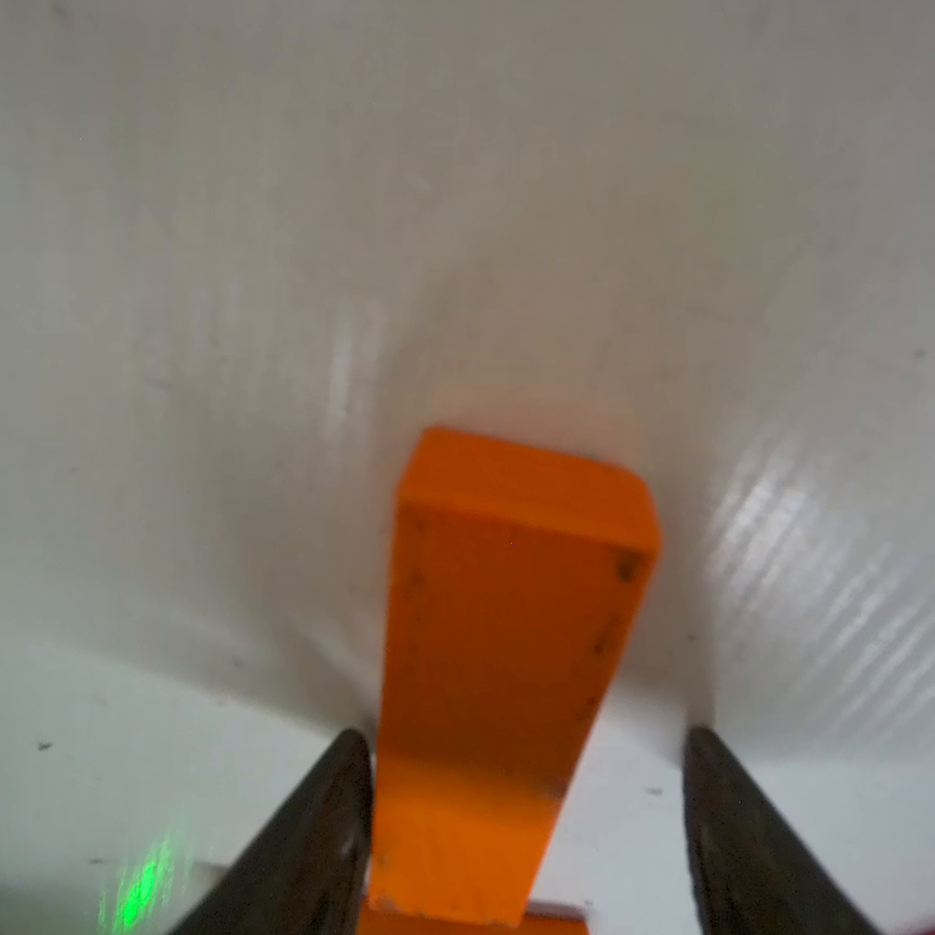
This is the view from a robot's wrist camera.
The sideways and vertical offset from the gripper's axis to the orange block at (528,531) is 0.00 meters right and 0.05 meters up.
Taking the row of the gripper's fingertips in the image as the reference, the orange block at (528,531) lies above it.
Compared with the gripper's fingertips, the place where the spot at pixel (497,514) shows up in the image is higher.
